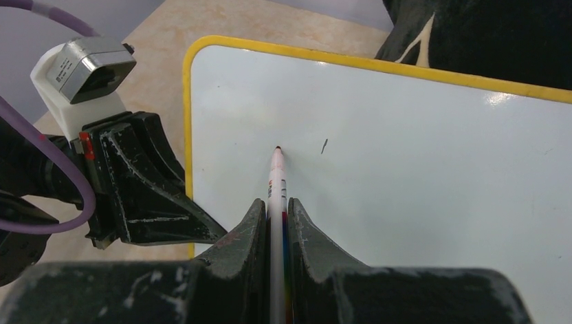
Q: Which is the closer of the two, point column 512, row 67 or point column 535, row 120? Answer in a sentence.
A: Measured from the camera, the closer of point column 512, row 67 and point column 535, row 120 is point column 535, row 120.
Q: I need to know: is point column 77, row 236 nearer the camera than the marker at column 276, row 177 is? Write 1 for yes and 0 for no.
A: 0
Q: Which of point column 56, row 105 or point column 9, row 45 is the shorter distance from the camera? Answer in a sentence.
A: Comparing how far point column 56, row 105 and point column 9, row 45 are from the camera, the nearer is point column 56, row 105.
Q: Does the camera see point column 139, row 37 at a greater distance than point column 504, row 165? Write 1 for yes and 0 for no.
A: 1
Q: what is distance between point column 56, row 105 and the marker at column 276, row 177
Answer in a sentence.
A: The vector from point column 56, row 105 to the marker at column 276, row 177 has a length of 158 millimetres.
